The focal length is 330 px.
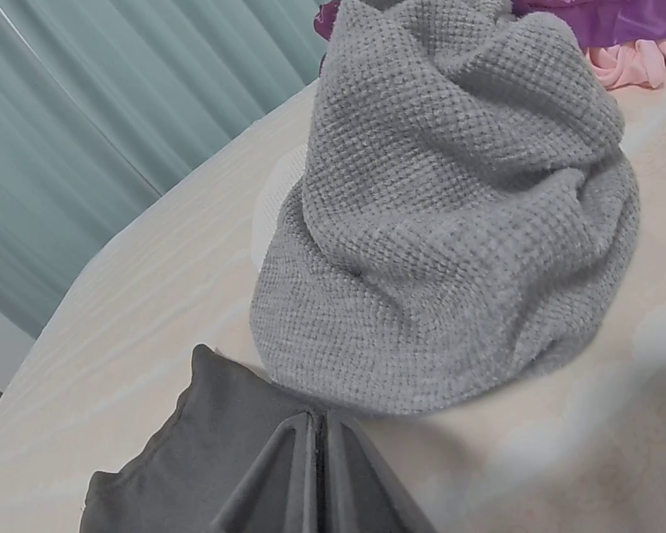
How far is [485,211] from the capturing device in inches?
3.44

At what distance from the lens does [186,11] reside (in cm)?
95.3

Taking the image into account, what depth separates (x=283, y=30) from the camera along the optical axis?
3.469 ft

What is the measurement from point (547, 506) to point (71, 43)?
1727 millimetres

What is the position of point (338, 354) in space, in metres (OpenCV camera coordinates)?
(0.002, 0.032, 0.118)

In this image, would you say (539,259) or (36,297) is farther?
(36,297)

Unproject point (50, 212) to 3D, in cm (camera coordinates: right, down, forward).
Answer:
(-149.0, -27.1, 135.5)

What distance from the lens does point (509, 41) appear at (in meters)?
0.076

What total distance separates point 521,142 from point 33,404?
0.650 m

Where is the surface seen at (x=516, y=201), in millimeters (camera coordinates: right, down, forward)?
(51, -17, 83)

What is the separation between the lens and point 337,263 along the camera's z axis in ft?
0.386

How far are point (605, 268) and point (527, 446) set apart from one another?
0.058 meters

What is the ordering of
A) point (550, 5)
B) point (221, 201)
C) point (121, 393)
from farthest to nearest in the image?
1. point (221, 201)
2. point (121, 393)
3. point (550, 5)

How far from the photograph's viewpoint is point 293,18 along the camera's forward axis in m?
1.038

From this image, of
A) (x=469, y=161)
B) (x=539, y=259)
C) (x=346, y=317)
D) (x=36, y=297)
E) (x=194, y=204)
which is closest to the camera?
(x=539, y=259)

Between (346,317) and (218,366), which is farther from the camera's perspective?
(218,366)

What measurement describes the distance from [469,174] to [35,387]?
705mm

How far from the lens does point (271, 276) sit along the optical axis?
0.158 meters

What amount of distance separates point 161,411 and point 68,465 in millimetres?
139

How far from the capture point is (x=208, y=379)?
166 mm

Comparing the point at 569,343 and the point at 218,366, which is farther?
the point at 218,366

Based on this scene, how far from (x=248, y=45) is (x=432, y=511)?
4.564ft

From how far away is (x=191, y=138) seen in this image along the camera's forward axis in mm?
1241
